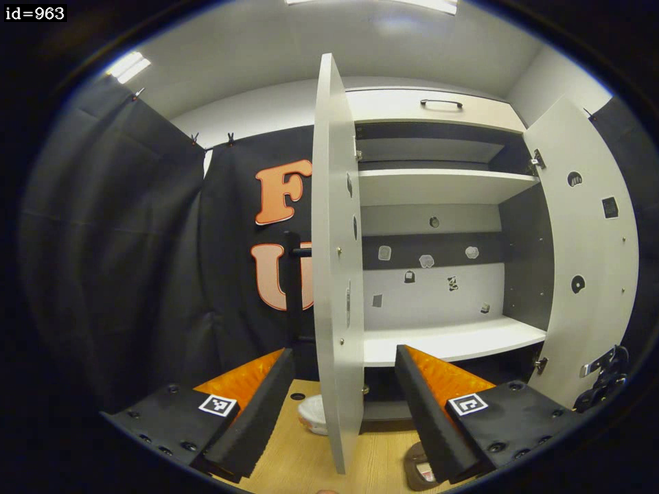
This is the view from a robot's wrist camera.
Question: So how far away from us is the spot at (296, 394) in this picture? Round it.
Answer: About 68 cm from the camera.

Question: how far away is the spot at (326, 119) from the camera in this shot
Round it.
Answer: The depth is 21 cm.

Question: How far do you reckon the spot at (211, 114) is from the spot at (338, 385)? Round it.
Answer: roughly 187 cm

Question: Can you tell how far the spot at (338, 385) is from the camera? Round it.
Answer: I'd say 19 cm.

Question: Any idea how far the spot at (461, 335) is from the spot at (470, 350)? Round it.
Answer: I'd say 12 cm.

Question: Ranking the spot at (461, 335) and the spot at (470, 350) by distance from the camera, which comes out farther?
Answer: It would be the spot at (461, 335).

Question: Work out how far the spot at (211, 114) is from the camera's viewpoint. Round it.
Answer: 118 cm, roughly.

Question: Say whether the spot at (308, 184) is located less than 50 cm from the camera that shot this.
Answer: No.

